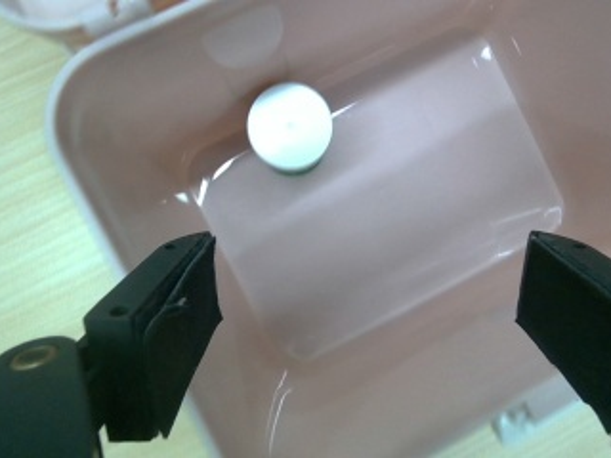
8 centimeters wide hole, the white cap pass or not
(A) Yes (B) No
A
